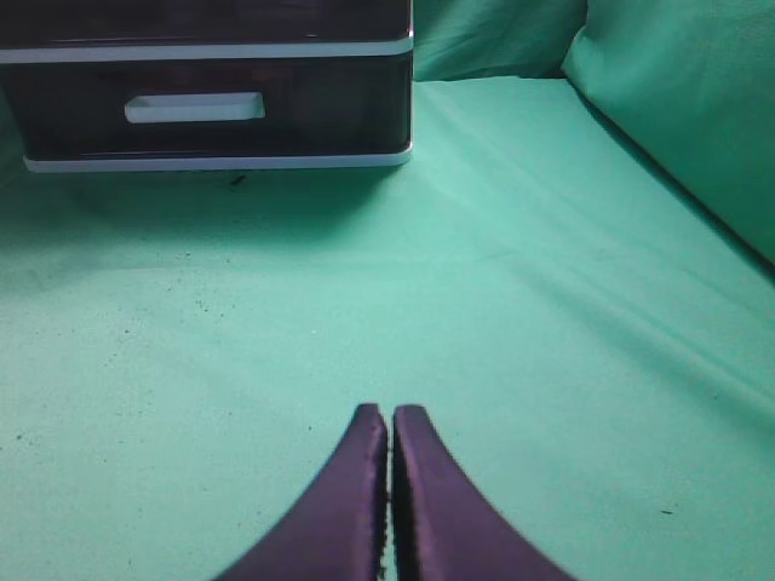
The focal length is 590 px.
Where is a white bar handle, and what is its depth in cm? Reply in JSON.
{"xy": [211, 105], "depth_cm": 41.8}
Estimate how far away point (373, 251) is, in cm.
37.4
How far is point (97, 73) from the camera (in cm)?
41.9
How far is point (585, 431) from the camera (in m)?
0.265
